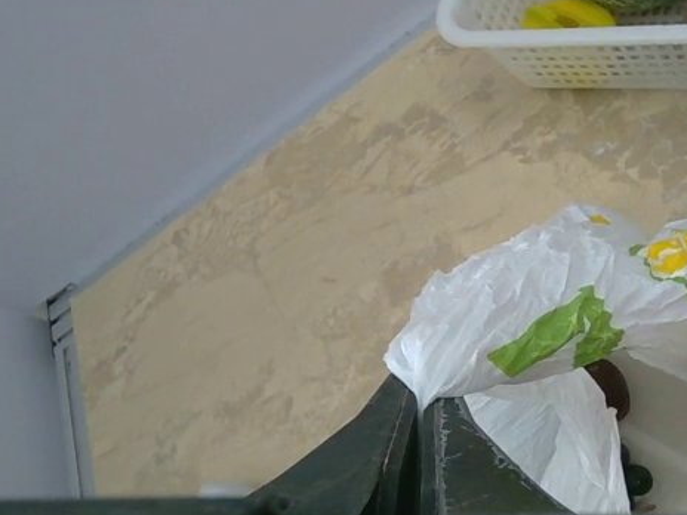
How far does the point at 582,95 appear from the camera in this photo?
502 millimetres

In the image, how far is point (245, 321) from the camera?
0.597m

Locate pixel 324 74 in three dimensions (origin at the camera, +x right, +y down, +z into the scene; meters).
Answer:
(-0.017, -0.190, 0.680)

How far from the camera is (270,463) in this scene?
20.38 inches

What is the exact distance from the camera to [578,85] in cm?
49.1

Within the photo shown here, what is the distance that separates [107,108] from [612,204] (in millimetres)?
470

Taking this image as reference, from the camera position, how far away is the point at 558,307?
0.150 metres

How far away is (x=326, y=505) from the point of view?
0.236ft

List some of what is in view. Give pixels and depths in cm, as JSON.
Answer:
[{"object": "plastic bag", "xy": [518, 298], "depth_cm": 14.8}]

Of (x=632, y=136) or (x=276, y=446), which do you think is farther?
(x=276, y=446)

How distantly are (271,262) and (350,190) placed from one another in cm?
9.9

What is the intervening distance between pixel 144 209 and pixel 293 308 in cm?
25.3

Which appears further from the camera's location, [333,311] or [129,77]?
[129,77]

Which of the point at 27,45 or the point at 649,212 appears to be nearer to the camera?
the point at 649,212

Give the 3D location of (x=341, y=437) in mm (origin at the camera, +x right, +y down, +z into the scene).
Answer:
(0, 28, 99)

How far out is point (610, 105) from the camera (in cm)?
48.4

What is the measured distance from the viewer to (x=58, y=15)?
573 millimetres

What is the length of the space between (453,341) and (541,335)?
0.023 meters
